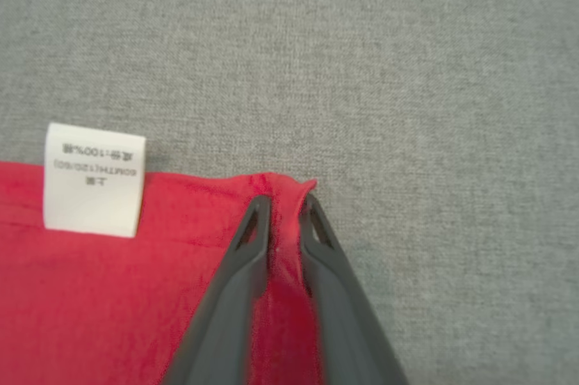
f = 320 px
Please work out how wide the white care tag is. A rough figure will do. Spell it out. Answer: Three centimetres
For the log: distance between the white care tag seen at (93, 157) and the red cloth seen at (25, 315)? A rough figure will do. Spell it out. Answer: Five centimetres
